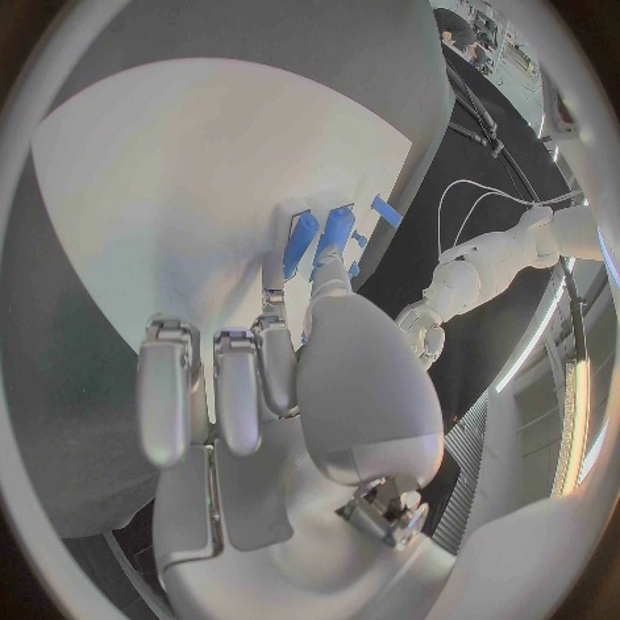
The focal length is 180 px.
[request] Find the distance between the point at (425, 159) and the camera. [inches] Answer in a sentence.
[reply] The estimated depth of the point at (425, 159) from the camera is 14.7 in.
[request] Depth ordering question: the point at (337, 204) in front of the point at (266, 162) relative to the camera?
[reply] Nope.
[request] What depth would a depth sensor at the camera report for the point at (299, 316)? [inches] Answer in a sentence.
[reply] The distance between the camera and the point at (299, 316) comes out to 10.8 in.
